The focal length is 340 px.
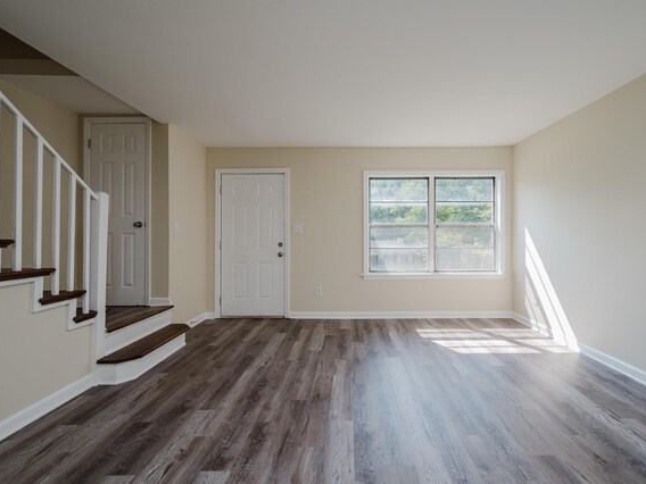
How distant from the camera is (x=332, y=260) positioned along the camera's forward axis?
5.06m

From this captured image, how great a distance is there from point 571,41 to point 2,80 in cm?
485

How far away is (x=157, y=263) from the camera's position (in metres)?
4.11

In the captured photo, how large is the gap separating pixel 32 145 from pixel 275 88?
8.98 feet

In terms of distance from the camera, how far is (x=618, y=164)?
3055 mm

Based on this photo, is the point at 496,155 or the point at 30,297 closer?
the point at 30,297

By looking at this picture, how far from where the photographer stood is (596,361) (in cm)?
325

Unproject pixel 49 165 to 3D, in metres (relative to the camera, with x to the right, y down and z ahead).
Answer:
(-2.96, -0.83, 3.80)

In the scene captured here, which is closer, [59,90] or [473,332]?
[59,90]

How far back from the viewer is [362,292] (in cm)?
504

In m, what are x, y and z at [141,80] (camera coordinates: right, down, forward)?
(-1.56, -1.39, 3.00)

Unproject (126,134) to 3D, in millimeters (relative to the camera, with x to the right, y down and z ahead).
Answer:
(-2313, -1270, 4123)

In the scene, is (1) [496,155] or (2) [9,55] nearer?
(2) [9,55]

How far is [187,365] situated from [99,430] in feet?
3.56

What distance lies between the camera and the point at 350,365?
3.18 meters

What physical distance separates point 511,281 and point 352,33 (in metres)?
4.21

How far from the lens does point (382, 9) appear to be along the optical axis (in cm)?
205

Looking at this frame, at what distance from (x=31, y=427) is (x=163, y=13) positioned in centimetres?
268

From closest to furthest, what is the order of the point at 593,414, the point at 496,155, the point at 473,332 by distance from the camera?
the point at 593,414 → the point at 473,332 → the point at 496,155

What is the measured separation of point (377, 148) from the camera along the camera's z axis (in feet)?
16.6

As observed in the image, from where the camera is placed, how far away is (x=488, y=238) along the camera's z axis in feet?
16.7

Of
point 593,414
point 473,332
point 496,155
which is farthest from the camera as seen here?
point 496,155

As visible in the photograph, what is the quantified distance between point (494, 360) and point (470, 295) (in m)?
1.83
